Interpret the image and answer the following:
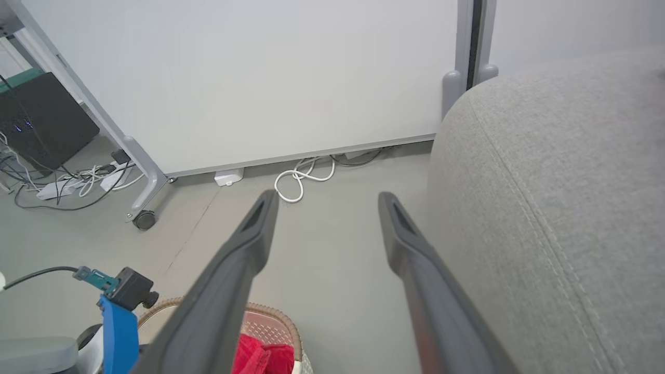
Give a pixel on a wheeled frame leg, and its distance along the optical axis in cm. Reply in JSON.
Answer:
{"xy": [143, 218], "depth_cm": 78.8}

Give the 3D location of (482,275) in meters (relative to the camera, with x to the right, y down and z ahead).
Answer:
(0.119, 0.070, 0.194)

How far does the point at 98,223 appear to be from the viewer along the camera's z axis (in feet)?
2.952

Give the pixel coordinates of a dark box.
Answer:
[36, 119]

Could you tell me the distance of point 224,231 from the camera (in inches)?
28.40

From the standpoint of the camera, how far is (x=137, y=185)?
104.7 cm

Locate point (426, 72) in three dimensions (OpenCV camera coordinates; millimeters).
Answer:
(223, -263, 585)

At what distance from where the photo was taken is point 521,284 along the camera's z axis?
0.155 m

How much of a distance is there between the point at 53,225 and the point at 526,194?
1496 mm

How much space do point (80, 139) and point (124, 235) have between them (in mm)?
1367

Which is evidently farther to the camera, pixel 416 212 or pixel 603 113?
pixel 416 212

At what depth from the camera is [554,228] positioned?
0.153 m

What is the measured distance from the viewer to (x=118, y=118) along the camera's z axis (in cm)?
74.4

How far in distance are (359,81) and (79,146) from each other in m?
1.995

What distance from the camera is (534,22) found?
491mm

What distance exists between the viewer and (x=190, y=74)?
24.97 inches

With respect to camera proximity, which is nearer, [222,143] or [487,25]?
[487,25]

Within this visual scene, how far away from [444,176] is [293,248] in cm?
42.8

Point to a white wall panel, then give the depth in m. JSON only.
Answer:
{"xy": [260, 78], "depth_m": 0.628}
